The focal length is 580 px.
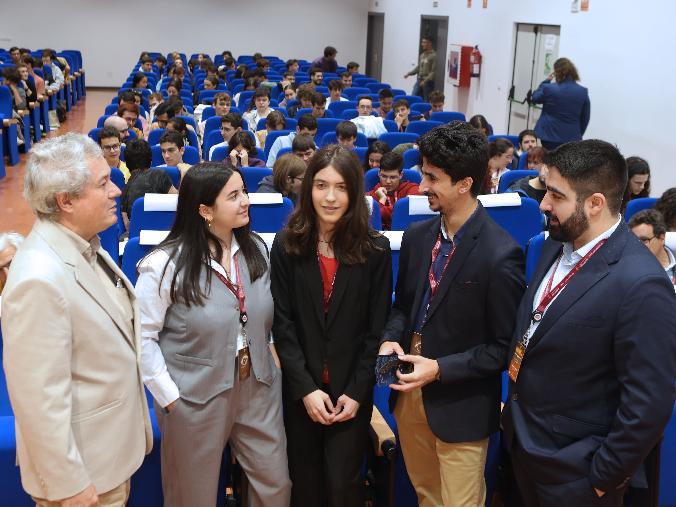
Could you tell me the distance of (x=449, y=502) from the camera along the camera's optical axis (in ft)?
5.73

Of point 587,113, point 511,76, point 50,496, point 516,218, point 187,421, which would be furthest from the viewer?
point 511,76

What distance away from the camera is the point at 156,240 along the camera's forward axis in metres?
2.48

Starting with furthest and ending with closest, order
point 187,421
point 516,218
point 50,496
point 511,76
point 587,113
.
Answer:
1. point 511,76
2. point 587,113
3. point 516,218
4. point 187,421
5. point 50,496

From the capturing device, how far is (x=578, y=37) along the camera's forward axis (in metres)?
7.58

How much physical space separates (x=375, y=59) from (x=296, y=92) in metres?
9.99

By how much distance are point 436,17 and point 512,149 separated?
8.78m

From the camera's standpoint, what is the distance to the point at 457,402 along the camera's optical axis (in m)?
1.72

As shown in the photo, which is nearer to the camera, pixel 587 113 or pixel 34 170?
pixel 34 170

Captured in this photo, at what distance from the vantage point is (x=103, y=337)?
140 centimetres

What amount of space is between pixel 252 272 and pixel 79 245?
51cm

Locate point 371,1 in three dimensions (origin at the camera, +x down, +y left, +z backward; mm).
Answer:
(-7877, -1048, -18107)

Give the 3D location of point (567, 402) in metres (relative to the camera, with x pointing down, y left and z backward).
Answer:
(0.39, -0.60, -1.51)

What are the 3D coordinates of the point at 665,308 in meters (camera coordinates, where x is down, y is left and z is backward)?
(0.13, -0.77, -1.37)

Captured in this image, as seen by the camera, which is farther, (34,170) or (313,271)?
(313,271)

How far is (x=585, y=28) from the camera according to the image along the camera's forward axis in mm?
7396

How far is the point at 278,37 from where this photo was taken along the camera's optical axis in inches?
731

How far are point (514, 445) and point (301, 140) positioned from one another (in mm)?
3396

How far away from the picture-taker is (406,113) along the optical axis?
25.5 ft

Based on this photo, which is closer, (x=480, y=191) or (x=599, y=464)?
(x=599, y=464)

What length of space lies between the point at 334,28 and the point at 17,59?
9.92 metres

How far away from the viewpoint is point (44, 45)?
57.1 ft

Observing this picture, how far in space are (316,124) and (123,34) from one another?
14.5 meters
